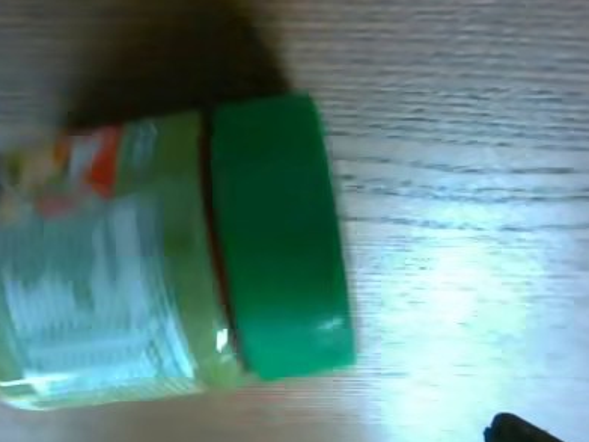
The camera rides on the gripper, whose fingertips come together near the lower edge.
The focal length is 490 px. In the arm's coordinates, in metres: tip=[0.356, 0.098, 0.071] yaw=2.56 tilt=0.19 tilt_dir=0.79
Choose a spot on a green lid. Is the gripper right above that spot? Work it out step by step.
Green lid: pixel (273, 239)
Going straight down, the gripper lands at: (234, 384)
Gap right in the picture ≈ 0.008 m
Gap up in the picture ≈ 0.034 m
Picture right, in the arm's axes = (cos(yaw), sin(yaw)) = (cos(2.56), sin(2.56)) = (-0.836, 0.549)
Picture up, in the arm's axes = (-sin(yaw), cos(yaw)) = (-0.549, -0.836)
Move = gap right × picture right + gap up × picture up = 0.008 × (-0.836, 0.549) + 0.034 × (-0.549, -0.836) = (-0.025, -0.024) m
New position = tip + move = (0.356, 0.098) + (-0.025, -0.024) = (0.331, 0.074) m
Length of the move = √((-0.025)² + (-0.024)²) = 0.035 m
Lined up (within 0.02 m)? 0.035 ≥ 0.02, so no
